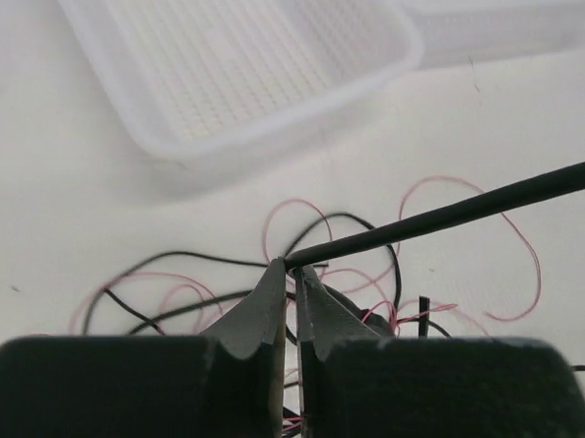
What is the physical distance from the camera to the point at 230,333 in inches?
3.09

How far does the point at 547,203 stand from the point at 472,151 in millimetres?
101

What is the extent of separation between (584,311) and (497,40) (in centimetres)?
31.8

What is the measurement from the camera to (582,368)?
364 mm

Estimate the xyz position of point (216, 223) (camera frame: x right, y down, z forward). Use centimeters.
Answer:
(-7.2, 0.5, 36.3)

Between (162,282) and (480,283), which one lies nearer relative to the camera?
(162,282)

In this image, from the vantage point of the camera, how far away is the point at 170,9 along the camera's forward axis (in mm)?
441

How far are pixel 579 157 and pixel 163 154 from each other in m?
0.47

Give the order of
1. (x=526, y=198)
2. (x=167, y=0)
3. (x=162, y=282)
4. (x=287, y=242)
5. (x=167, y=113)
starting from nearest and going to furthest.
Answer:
(x=526, y=198) → (x=162, y=282) → (x=287, y=242) → (x=167, y=113) → (x=167, y=0)

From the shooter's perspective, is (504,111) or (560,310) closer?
(560,310)

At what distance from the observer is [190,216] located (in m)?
0.36

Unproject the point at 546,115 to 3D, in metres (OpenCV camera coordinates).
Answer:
(0.316, -0.129, 0.476)

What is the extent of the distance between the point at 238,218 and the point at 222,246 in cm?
3.2

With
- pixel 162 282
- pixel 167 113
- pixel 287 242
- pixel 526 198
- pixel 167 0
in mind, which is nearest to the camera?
pixel 526 198

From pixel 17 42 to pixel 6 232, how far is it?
211 mm

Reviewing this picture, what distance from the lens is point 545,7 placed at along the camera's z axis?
40.4cm

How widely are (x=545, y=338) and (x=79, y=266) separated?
0.44 m

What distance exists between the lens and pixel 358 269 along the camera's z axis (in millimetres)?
368

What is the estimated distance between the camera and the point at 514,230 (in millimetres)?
409

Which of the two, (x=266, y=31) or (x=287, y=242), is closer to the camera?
(x=287, y=242)

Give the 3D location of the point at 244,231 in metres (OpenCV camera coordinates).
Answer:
(-0.045, 0.012, 0.365)

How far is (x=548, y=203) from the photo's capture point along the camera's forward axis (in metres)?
0.43

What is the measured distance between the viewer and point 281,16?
18.10 inches
